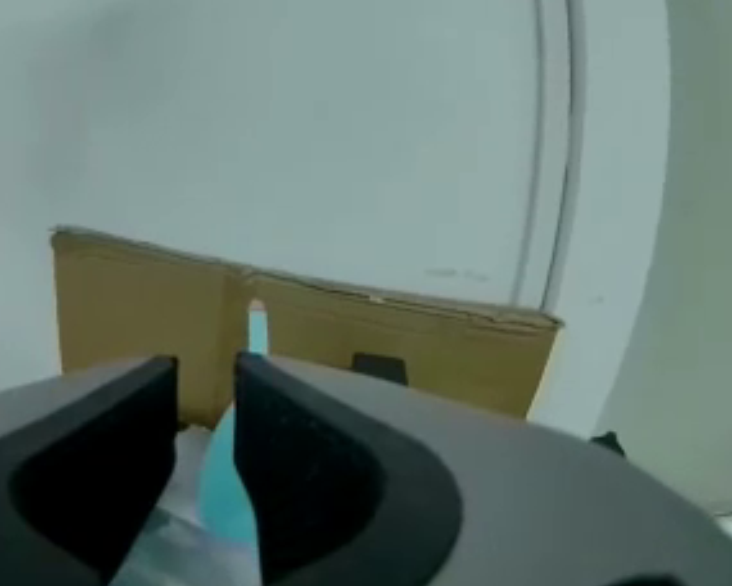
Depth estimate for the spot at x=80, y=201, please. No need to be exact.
About 41 cm.
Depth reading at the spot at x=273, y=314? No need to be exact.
About 40 cm.
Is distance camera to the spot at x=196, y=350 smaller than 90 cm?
Yes.
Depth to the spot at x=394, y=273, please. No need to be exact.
About 41 cm.
